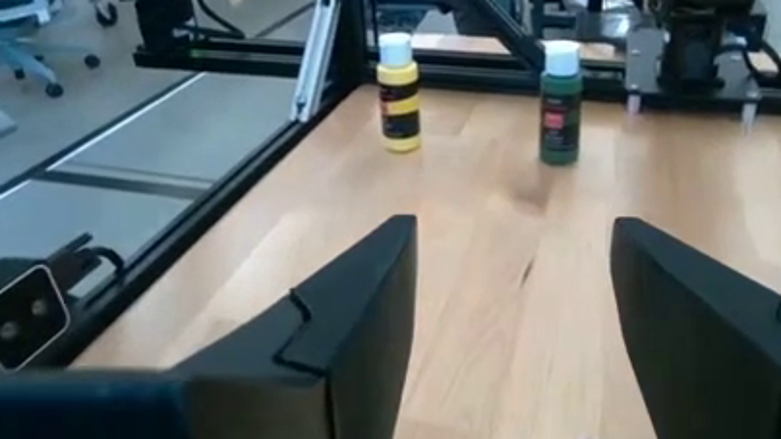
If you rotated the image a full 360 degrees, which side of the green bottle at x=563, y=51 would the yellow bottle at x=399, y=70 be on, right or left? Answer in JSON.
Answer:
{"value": "left"}
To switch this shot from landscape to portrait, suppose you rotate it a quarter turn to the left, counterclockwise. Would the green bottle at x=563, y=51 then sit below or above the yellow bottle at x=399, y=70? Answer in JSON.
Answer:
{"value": "above"}
